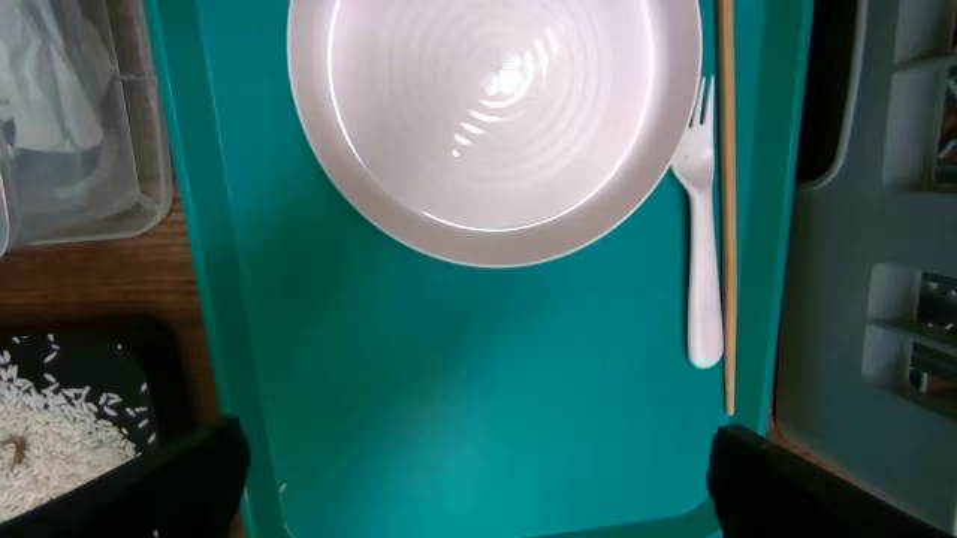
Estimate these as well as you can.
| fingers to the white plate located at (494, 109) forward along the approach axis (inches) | 6.9 |
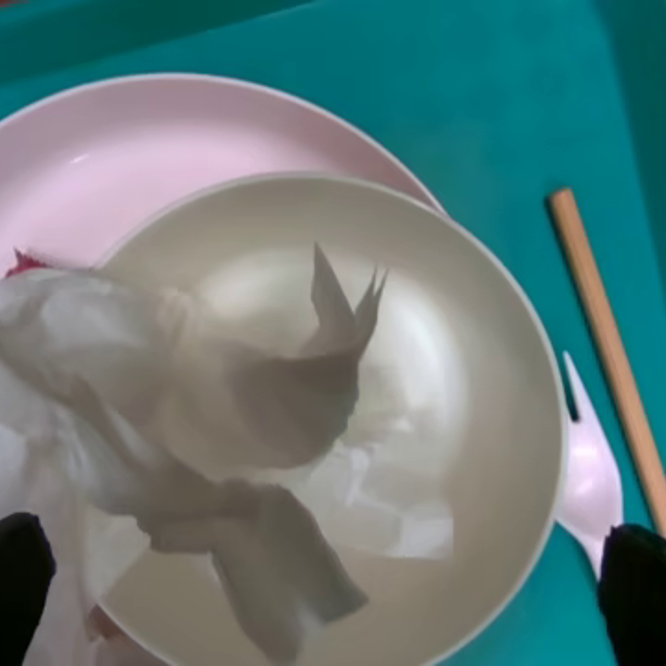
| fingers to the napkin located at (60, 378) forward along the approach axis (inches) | 1.7 |
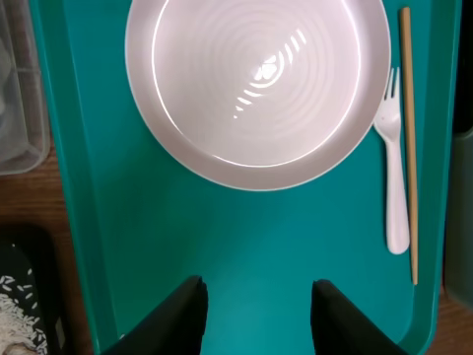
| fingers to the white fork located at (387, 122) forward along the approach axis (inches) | 7.2 |
